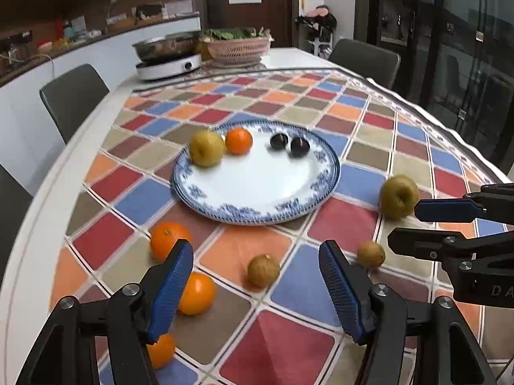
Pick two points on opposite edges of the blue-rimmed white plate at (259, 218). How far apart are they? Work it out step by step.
Physical span ≈ 21.8 cm
Opposite edges: (173, 162), (340, 179)
Span in pixels = √((340 - 173)² + (179 - 162)²) = 168 px
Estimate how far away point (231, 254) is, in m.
0.218
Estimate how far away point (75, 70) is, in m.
0.663
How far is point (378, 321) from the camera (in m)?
0.062
